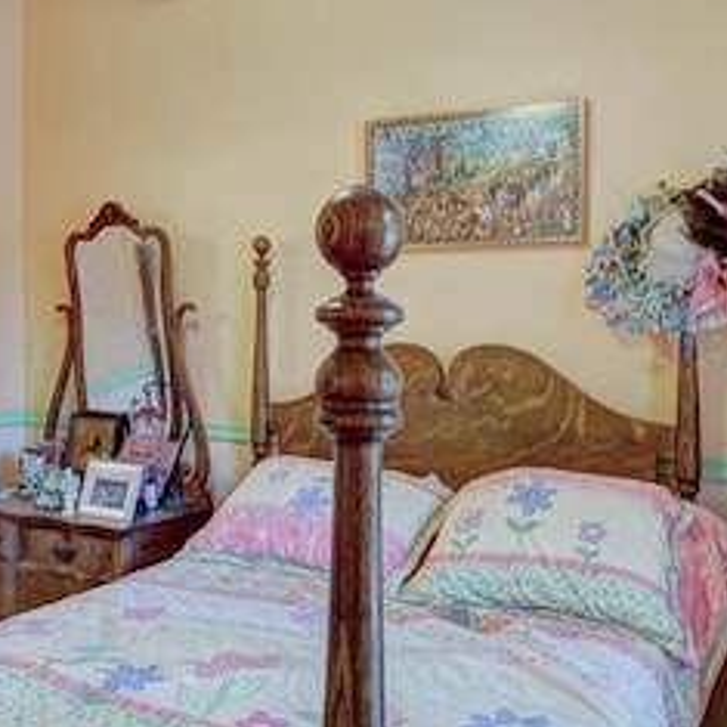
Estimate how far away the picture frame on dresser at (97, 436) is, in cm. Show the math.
Opposite edges: (65, 441), (125, 441)
Physical size ≈ 21.7 cm
Apparent size = 125 − 65 = 60 px
Focal length ≈ 940 px
Depth = focal length × physical size ÷ apparent size = 940 × 21.7 ÷ 60 = 340.0 cm
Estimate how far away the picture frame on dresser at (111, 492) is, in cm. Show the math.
Opposite edges: (118, 461), (105, 523)
Physical size ≈ 20.5 cm
Apparent size = √((118 − 105)² + (523 − 461)²) = 63 px
Depth = focal length × physical size ÷ apparent size = 940 × 20.5 ÷ 63 = 305.9 cm
